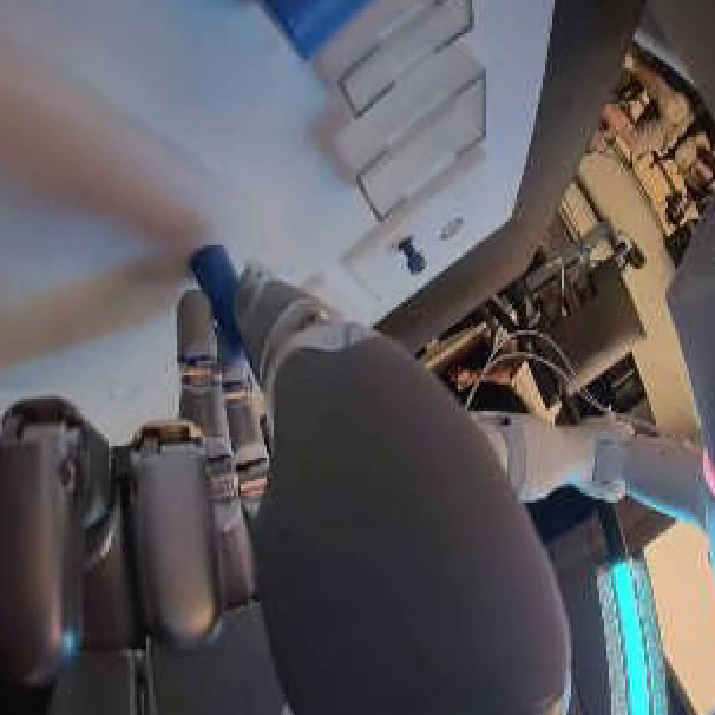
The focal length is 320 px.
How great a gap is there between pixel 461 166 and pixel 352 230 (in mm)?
81

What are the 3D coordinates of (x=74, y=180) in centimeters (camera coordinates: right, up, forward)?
(-8.6, 4.9, 6.9)

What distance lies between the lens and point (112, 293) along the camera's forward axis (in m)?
0.111

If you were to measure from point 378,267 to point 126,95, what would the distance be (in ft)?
0.653

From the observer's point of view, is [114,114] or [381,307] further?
[381,307]

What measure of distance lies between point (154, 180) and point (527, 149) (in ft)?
0.852

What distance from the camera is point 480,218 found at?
0.926ft

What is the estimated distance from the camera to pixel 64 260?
84 millimetres

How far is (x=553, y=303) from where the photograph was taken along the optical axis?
56.36 inches

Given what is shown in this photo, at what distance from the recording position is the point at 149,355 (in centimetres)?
16.1

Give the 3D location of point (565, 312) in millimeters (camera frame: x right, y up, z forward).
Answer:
(1006, 195, 1385)

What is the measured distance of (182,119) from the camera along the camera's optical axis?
83 mm

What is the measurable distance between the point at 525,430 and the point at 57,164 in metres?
0.520

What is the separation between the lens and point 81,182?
7.2 cm

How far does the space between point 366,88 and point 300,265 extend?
3.99 inches

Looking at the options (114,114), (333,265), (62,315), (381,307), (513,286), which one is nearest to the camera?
(114,114)

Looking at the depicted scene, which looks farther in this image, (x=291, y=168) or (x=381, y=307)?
(x=381, y=307)

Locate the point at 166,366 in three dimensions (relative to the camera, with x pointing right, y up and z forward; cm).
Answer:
(-12.2, -0.2, 18.1)

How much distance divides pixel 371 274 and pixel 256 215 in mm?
127

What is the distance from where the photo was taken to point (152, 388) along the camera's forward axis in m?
0.186

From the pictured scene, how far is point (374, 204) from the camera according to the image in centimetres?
14.9

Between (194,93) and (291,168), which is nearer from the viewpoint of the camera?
(194,93)

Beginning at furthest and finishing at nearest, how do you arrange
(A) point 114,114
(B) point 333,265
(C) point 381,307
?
(C) point 381,307
(B) point 333,265
(A) point 114,114
